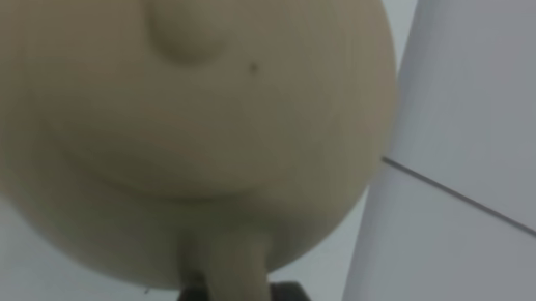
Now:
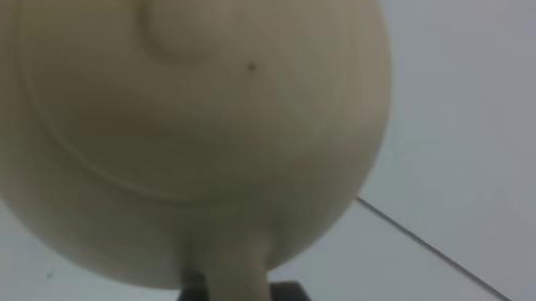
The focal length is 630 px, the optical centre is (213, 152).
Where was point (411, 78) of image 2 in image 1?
[499, 66]
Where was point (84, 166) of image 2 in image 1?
[86, 112]
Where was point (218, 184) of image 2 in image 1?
[210, 114]
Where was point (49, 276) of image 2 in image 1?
[141, 295]
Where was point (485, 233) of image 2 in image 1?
out of view
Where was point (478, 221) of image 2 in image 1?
out of view
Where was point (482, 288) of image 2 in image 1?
out of view
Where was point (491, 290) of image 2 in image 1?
out of view
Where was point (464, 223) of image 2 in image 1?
out of view
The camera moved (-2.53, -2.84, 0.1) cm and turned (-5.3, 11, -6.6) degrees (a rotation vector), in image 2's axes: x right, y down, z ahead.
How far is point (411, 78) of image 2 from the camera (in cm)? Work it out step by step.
Match in image 1: (499, 66)
Lens distortion: small
With the camera's turn undone = (499, 66) rotated by (5.3, -11, 6.6) degrees = (377, 39)
Disparity in y = 39 − 78 = -39 px
Pixels from centre = 39 − 152 = -113 px
Depth = (focal length × move down − pixels from centre × move ahead) / disparity = (630 × (-2.84) − (-113) × 0.1) / (-39) = (-1789.2 − (-11.3)) / (-39) = -1777.9 / (-39) = 45.6 cm
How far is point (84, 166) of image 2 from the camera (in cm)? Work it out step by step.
Match in image 1: (86, 112)
Lens distortion: small
With the camera's turn undone = (86, 112) rotated by (5.3, -11, 6.6) degrees = (-39, 26)
Disparity in y = 26 − 166 = -140 px
Pixels from centre = 26 − 152 = -126 px
Depth = (focal length × move down − pixels from centre × move ahead) / disparity = (630 × (-2.84) − (-126) × 0.1) / (-140) = (-1789.2 − (-12.6)) / (-140) = -1776.6 / (-140) = 12.7 cm
